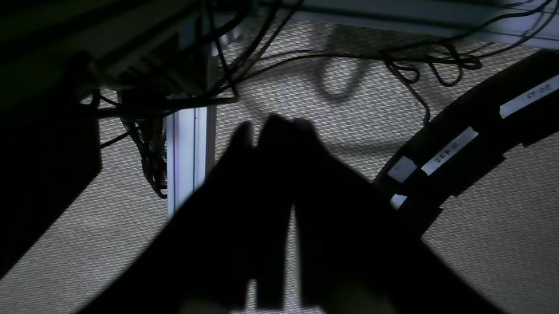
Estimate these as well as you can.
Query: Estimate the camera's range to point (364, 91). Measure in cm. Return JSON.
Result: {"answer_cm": 75.5}
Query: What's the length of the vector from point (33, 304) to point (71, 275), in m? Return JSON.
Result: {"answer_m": 0.145}
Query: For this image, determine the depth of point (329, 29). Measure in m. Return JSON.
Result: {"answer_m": 0.701}
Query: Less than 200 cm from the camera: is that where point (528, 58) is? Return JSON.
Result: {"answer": true}
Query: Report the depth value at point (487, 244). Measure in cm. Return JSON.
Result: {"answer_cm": 85.3}
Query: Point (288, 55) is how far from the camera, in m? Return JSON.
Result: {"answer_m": 0.725}
